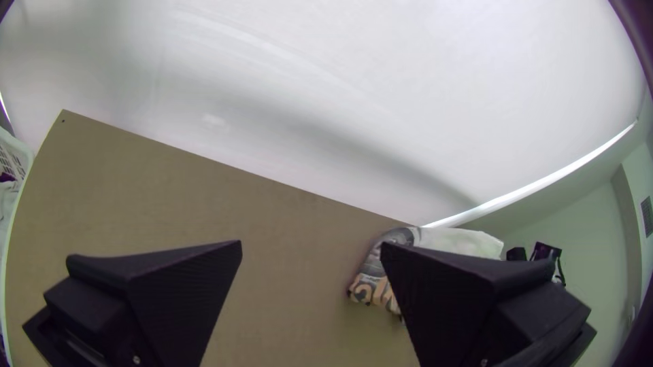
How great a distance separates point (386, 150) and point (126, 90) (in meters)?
0.56

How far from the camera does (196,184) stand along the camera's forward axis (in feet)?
1.27

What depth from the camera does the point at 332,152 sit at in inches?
20.41

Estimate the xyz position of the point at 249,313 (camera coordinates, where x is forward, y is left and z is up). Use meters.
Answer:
(0.345, 0.101, -0.212)

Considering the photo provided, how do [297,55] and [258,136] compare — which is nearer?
[297,55]

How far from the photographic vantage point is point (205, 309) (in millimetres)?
71

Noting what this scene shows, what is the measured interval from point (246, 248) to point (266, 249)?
0.04 m

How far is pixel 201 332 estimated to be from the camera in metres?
0.07

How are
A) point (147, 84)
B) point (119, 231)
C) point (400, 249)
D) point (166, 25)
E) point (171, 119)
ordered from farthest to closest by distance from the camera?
point (171, 119) > point (147, 84) > point (119, 231) > point (166, 25) > point (400, 249)

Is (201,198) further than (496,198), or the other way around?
(496,198)

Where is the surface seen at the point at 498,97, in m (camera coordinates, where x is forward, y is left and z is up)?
(0.332, -0.378, 0.182)

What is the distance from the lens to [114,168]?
0.984 feet

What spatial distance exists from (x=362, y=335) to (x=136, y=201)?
52.9cm

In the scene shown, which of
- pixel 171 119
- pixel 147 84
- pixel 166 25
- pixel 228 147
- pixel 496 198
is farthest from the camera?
pixel 496 198

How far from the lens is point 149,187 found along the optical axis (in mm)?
331

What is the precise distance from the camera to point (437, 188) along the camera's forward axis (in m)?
0.69

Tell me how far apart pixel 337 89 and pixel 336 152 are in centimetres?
17.7

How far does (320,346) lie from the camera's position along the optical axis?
1.261 ft

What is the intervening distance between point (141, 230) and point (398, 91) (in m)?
0.48

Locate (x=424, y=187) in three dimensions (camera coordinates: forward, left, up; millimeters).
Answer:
(686, -365, 0)

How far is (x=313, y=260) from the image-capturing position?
1.515ft

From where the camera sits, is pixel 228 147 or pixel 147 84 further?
pixel 228 147

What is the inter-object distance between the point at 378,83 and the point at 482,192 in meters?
0.70
